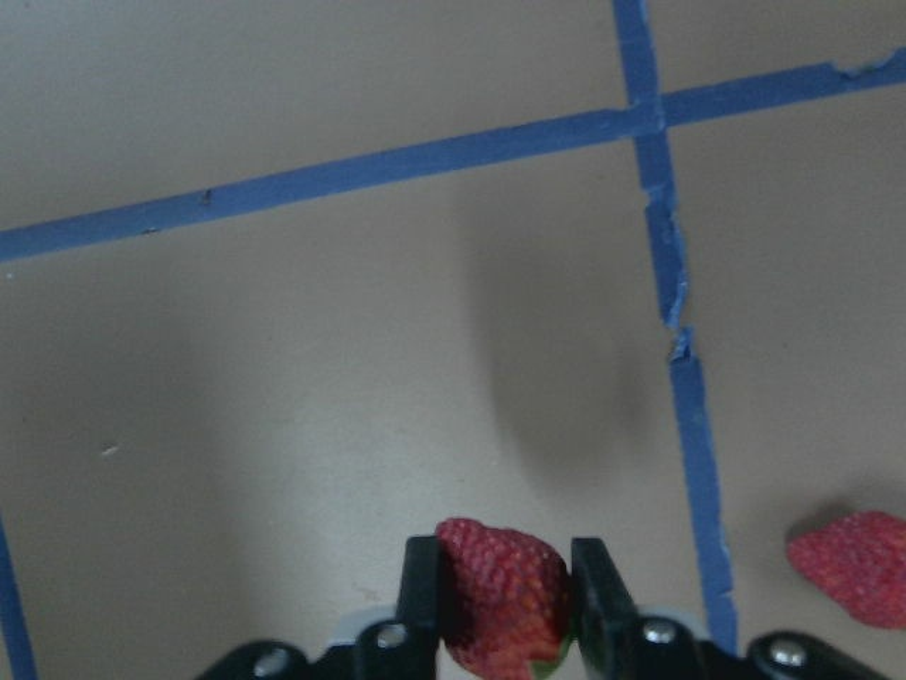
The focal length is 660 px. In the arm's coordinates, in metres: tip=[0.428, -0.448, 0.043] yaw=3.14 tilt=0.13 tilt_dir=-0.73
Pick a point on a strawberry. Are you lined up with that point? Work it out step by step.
Strawberry: at (854, 558)
Going straight down, the gripper lands at: (504, 578)
Gap right in the picture ≈ 0.093 m
Gap up in the picture ≈ -0.003 m
Picture right, in the arm's axes = (cos(yaw), sin(yaw)) = (cos(3.14), sin(3.14)) = (-1.000, 0.002)
Picture up, in the arm's axes = (-sin(yaw), cos(yaw)) = (-0.002, -1.000)
Move = gap right × picture right + gap up × picture up = 0.093 × (-1.000, 0.002) + (-0.003) × (-0.002, -1.000) = (-0.093, 0.003) m
Goal = tip + move = (0.428, -0.448) + (-0.093, 0.003) = (0.335, -0.445) m
Length of the move = √((-0.093)² + 0.003²) = 0.093 m
Lined up (within 0.02 m)? 0.093 ≥ 0.02, so no
